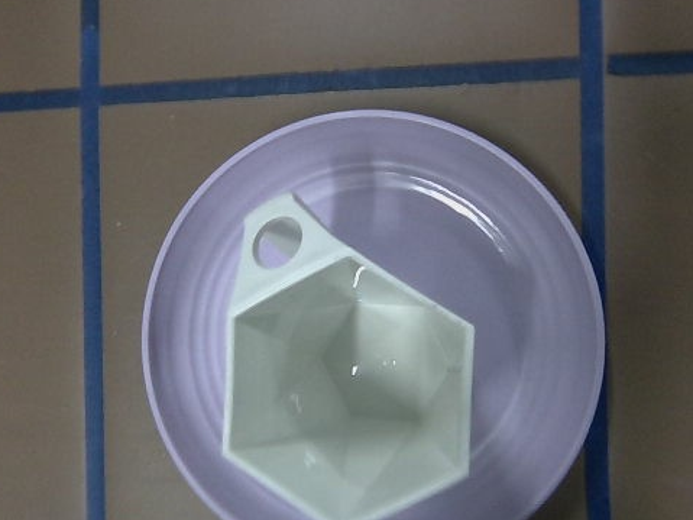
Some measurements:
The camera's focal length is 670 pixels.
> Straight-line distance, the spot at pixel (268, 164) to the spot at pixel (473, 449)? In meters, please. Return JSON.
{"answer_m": 0.16}
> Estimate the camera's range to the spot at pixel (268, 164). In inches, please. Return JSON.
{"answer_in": 12}
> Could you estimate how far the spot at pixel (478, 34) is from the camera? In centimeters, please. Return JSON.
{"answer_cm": 31}
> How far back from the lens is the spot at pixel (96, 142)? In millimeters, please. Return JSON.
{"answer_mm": 339}
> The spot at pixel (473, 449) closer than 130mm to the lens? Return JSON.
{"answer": false}
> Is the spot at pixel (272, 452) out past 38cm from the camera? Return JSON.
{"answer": false}
